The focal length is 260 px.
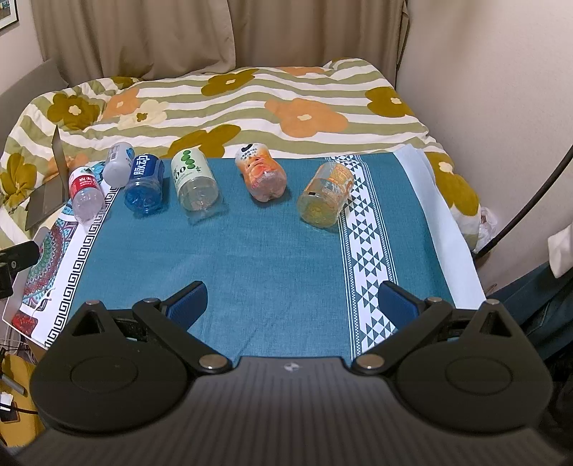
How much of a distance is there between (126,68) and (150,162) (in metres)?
1.435

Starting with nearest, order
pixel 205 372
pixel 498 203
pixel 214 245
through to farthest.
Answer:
pixel 205 372 < pixel 214 245 < pixel 498 203

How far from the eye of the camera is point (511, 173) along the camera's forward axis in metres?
0.590

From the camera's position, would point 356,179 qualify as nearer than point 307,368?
No

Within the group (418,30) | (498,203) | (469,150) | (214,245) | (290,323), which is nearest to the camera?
(290,323)

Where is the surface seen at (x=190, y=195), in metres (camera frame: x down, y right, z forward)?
(-0.035, -0.141, 0.358)

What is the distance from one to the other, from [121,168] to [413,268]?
0.490 m

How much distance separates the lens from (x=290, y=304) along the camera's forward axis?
300 mm

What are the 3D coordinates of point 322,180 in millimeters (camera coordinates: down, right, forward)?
(-53, 42, 349)

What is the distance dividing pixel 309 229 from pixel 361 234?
0.073 m

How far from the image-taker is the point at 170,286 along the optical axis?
31.2 centimetres

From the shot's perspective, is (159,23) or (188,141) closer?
(188,141)

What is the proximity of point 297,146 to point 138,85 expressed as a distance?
1.029m

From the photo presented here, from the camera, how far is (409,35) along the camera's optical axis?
1.015 metres

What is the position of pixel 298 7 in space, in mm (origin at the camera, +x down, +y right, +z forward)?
(-1115, 40, 1071)

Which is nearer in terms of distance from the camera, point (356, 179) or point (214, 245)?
point (214, 245)

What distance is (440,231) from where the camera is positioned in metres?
0.311

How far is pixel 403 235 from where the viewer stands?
359 millimetres

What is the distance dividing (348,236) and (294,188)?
11.8 centimetres

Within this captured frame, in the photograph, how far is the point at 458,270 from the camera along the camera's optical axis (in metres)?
0.267

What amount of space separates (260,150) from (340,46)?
51.71 inches

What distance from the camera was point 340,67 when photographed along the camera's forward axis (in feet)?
3.874

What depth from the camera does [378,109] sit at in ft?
3.019
